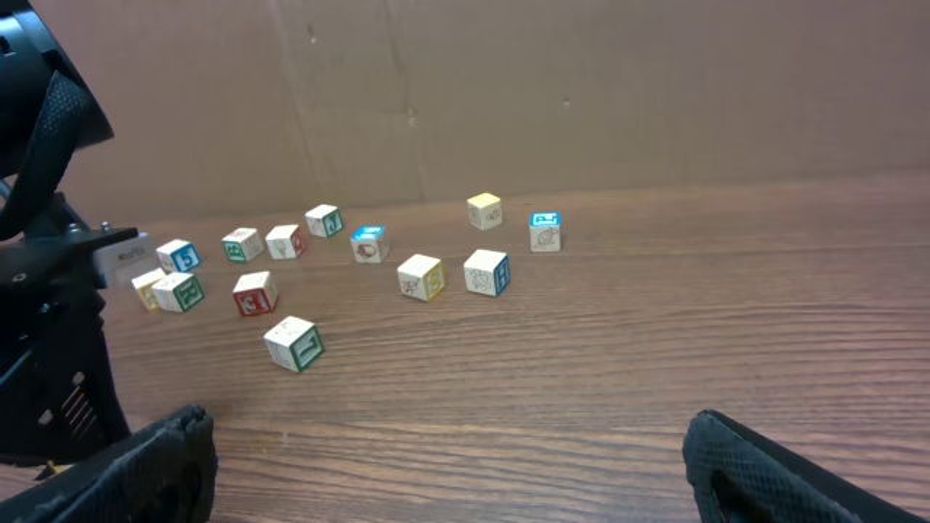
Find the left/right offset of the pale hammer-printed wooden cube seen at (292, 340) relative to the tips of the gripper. Left by 13.2 cm.
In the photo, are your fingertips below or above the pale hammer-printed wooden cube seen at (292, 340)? Below.
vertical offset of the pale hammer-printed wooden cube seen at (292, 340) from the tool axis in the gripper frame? Down by 13.7 cm.
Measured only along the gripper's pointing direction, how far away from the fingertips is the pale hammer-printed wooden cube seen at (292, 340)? Roughly 23.3 cm.
